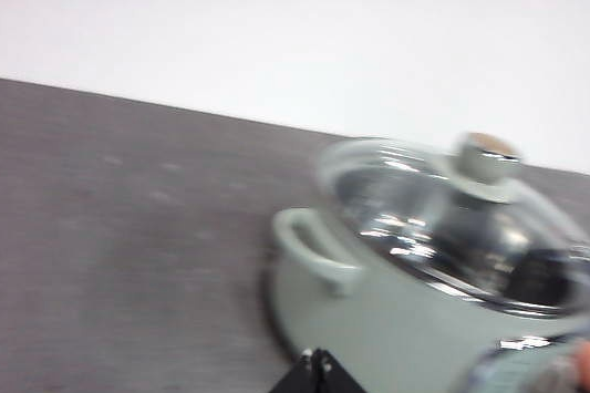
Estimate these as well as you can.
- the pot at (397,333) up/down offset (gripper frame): 82 millimetres down
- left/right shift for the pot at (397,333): 52 millimetres to the right
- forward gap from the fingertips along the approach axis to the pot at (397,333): 172 millimetres
